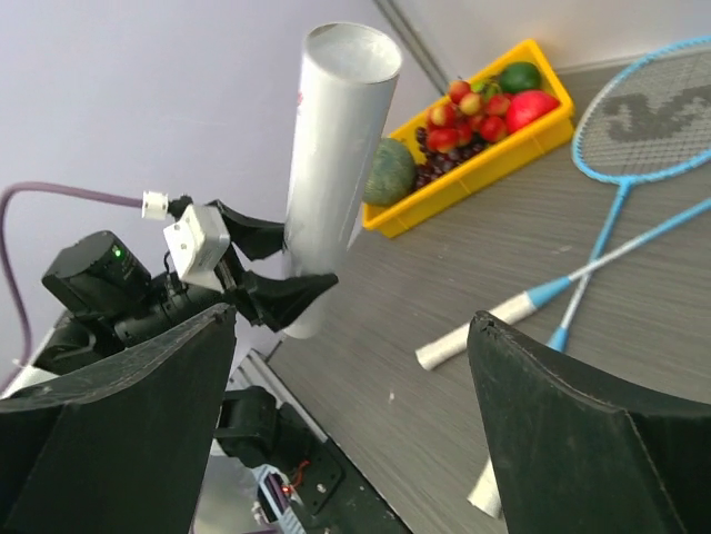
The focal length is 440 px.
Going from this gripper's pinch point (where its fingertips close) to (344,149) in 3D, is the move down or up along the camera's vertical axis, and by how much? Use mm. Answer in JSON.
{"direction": "up", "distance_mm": 101}

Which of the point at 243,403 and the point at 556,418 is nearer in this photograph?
the point at 556,418

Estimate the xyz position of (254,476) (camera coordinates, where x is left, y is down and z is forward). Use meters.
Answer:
(0.163, 0.335, 0.690)

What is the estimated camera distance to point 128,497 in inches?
3.24

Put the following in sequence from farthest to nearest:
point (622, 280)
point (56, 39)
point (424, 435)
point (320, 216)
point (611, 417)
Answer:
point (56, 39), point (424, 435), point (622, 280), point (320, 216), point (611, 417)

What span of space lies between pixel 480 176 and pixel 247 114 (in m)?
0.43

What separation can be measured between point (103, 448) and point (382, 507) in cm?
50.9

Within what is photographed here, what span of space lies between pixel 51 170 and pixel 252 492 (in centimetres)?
58.6

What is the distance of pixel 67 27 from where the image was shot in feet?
2.07

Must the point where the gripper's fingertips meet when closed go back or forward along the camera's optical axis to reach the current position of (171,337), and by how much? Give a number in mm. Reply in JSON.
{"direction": "back", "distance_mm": 38}

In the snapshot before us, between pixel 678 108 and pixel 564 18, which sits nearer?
pixel 678 108

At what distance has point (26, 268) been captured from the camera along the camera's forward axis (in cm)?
67.7

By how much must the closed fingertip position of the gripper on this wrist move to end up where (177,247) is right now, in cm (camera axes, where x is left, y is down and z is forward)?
(13.6, -3.3, 18.6)

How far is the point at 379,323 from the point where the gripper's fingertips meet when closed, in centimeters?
55.0

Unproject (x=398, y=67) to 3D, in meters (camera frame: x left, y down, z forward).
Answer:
(-0.026, -0.128, 0.279)

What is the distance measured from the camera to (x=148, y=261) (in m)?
0.77

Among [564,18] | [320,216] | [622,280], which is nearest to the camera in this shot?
[320,216]

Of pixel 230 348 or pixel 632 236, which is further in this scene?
pixel 632 236

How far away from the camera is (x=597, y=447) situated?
7.0 cm

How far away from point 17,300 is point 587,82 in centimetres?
96.3

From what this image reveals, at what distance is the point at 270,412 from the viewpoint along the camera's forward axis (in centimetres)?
57.4

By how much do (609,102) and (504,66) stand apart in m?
0.21

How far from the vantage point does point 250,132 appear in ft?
2.64

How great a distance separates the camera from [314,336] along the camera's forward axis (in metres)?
0.79

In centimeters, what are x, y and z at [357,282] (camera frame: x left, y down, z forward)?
(0.0, 2.8, 79.7)

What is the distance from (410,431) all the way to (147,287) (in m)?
0.35

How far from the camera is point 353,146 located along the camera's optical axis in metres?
0.31
